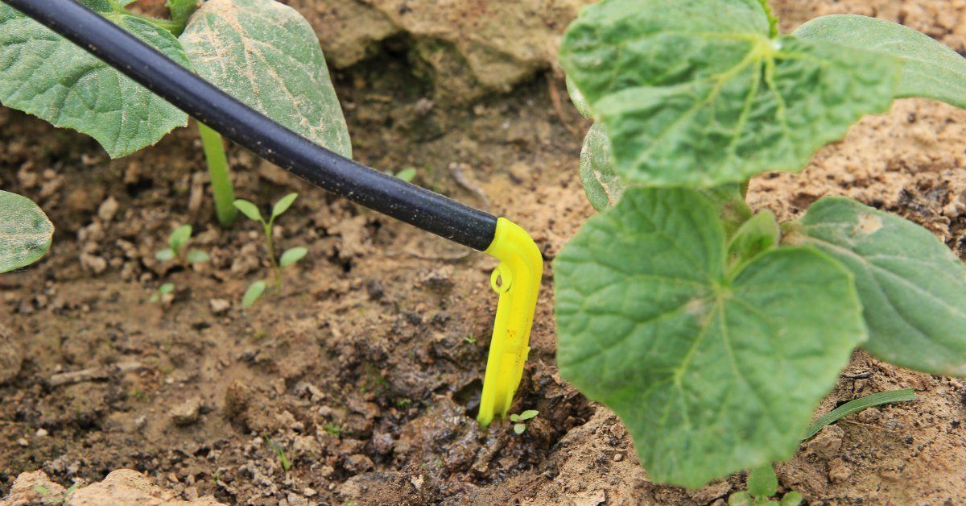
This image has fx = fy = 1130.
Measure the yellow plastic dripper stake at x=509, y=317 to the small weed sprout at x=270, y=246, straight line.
9.9 centimetres.

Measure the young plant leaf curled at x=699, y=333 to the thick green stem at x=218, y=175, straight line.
18.8 centimetres.

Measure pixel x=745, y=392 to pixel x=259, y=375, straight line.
16.3 centimetres.

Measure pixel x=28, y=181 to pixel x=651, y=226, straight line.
23.5 centimetres.

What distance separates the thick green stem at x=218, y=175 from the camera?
36.8 centimetres.

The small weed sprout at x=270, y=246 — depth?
36.0 centimetres.

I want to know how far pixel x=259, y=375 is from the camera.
34.2 centimetres.

